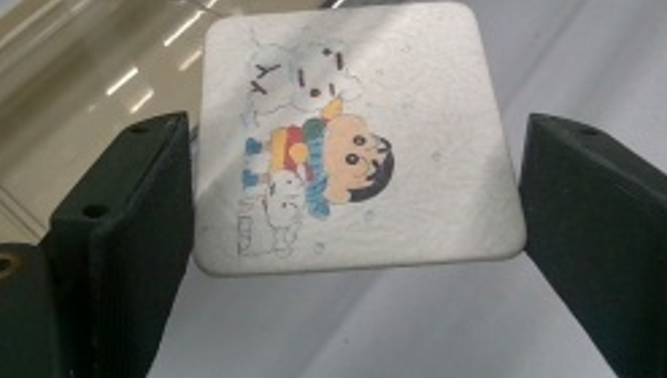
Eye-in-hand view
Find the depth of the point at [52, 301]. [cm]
6.3 cm.
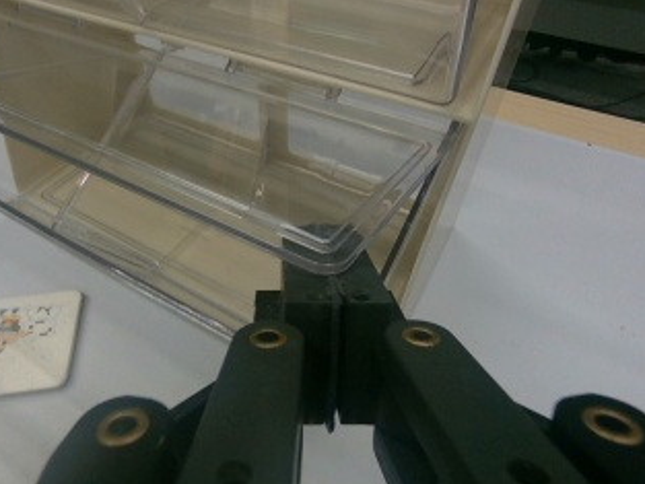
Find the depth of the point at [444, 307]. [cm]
25.0 cm.
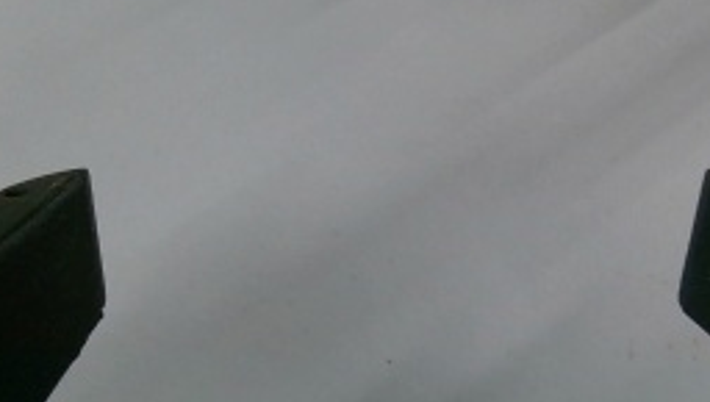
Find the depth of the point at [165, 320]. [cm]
15.9 cm.
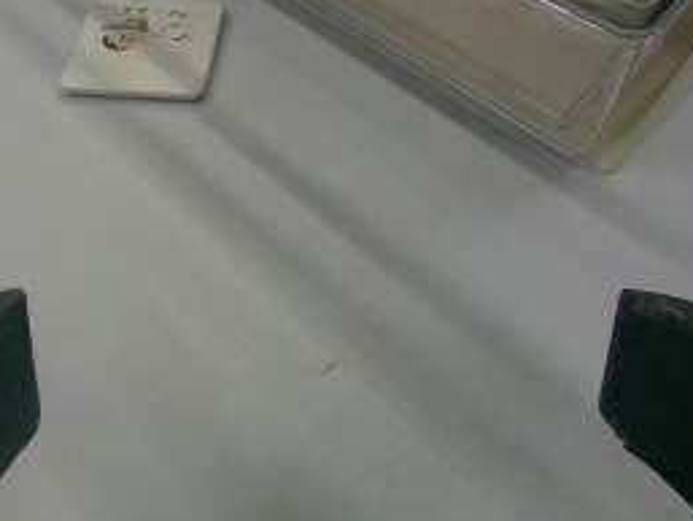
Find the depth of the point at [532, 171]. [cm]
21.3 cm.
